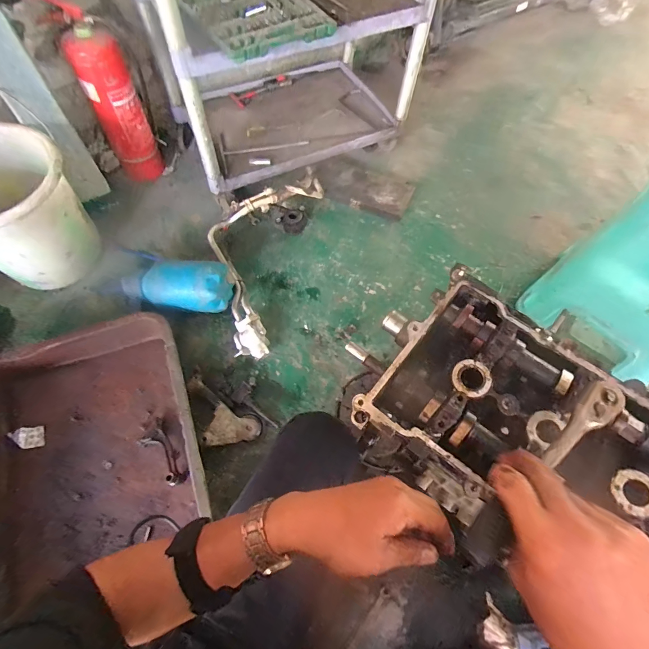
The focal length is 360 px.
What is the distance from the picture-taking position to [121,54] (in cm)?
96.4

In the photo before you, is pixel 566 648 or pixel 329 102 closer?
pixel 566 648

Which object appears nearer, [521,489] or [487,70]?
[521,489]

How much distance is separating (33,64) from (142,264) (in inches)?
20.27

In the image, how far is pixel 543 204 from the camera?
1.262 meters

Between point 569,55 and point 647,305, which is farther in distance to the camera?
point 569,55

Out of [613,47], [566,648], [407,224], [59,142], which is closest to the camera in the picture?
[566,648]

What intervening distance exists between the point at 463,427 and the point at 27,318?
109.0 centimetres

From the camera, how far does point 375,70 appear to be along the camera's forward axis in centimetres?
165.1

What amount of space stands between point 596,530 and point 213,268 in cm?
86.7

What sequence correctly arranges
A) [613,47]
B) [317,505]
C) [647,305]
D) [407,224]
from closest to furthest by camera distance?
[317,505] → [647,305] → [407,224] → [613,47]

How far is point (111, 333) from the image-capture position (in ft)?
2.941

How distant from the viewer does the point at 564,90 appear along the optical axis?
64.29 inches

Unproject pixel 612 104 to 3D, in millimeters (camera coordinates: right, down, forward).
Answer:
(1370, -1047, 1717)

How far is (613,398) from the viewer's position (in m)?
0.313

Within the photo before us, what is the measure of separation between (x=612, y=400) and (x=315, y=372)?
68.9cm

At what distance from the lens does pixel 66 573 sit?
664 millimetres

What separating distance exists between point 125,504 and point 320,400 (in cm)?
47.1

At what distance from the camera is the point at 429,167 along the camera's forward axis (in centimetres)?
134.0

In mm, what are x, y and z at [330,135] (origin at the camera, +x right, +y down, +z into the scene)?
(19, -617, 1181)

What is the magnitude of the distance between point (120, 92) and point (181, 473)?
981 mm

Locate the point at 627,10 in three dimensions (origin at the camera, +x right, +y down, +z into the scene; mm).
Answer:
(1449, -1500, 1724)

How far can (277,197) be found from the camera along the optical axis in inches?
42.83
